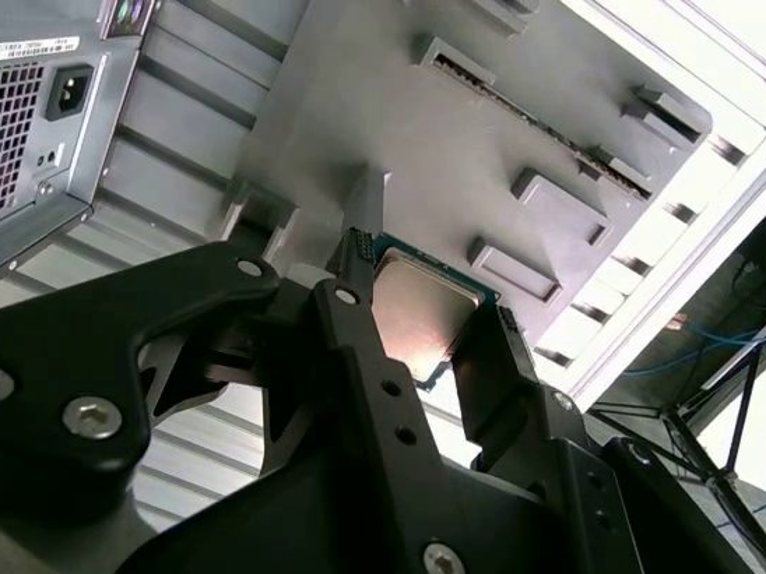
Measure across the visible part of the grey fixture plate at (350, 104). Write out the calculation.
Actual size ≈ 20.9 cm
Edge pixels: (273, 89), (650, 202)
Size in the image = √((650 - 273)² + (202 - 89)²) = 394 px
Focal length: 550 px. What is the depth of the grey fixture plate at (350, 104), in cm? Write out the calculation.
Depth = focal length × actual size / size in the image = 550 × 20.9 / 394 = 29.2 cm
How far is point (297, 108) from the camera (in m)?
0.294
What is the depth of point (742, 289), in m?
1.290
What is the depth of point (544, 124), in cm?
29.2
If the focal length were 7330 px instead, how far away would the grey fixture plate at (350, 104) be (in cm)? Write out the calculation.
Depth = focal length × actual size / size in the image = 7330 × 20.9 / 394 = 388.8 cm
